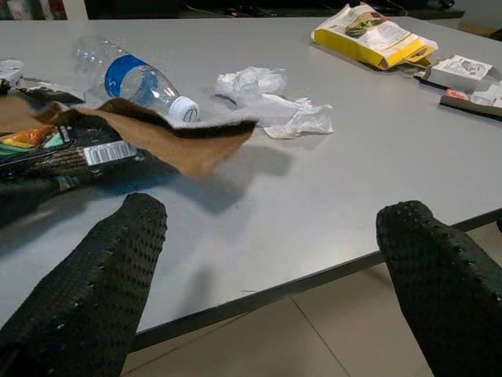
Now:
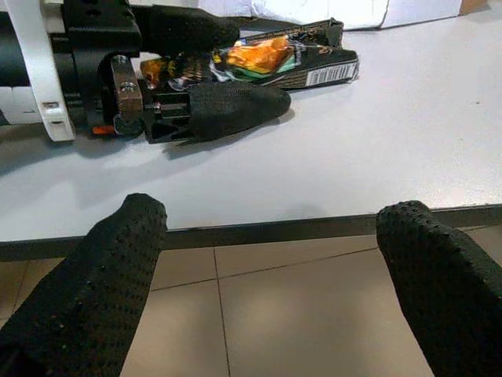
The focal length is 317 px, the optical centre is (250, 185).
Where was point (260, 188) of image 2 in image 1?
hidden
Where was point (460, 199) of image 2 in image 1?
[210, 300]
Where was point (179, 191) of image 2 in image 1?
out of view
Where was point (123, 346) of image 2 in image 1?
on the gripper
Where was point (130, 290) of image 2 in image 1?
on the gripper
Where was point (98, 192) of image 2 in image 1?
out of view
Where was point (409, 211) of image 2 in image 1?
on the gripper
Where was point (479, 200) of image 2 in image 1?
[224, 298]
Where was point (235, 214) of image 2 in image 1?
out of view
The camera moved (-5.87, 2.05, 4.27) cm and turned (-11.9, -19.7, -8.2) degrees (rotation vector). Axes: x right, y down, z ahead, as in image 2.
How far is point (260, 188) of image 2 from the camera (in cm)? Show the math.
In image 1: hidden, so can't triangulate
Depth by eye ≈ 14.7 cm
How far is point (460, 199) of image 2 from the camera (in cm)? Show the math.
In image 1: (210, 300)
Lens distortion: small
Corrected for the turn = (210, 300) rotated by (11.9, 19.7, 8.2) degrees = (309, 231)
Disparity in x = 309 - 460 = -151 px
Pixels from centre = 309 - 250 = 59 px
Depth = (focal length · move right - pixels from centre · move ahead) / disparity = (317 · (-5.87) - 59 · 4.27) / (-151) = (-1860.79 - 251.93) / (-151) = -2112.72 / (-151) = 14.0 cm
